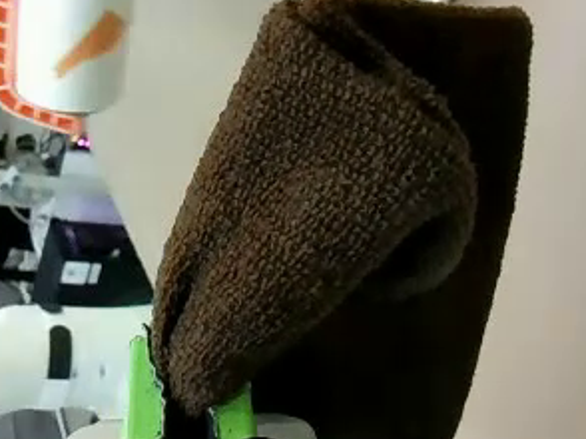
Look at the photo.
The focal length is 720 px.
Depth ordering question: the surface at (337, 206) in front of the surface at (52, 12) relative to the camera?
yes
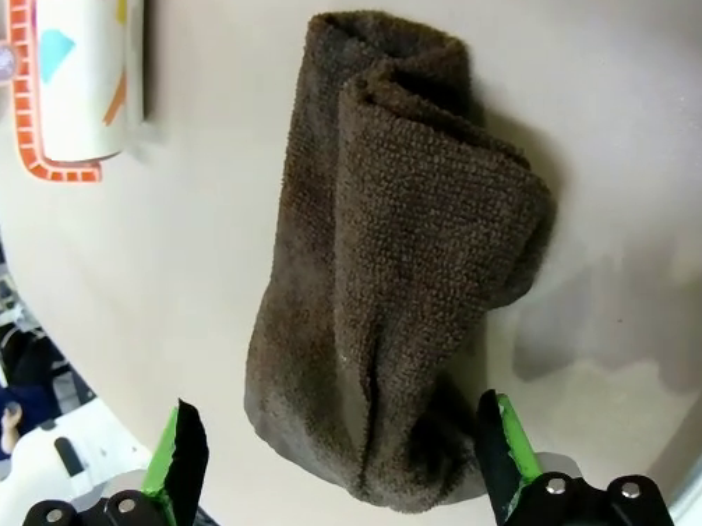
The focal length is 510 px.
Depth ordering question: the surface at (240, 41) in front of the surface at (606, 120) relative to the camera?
no
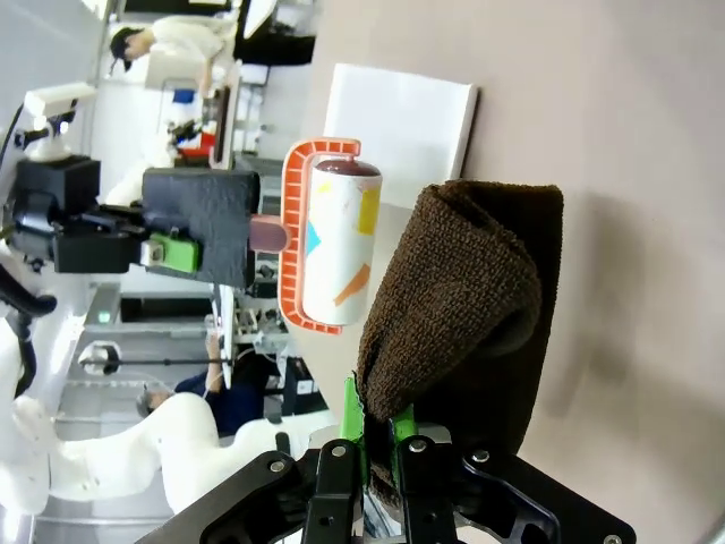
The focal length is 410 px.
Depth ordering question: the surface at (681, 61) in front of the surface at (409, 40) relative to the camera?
yes
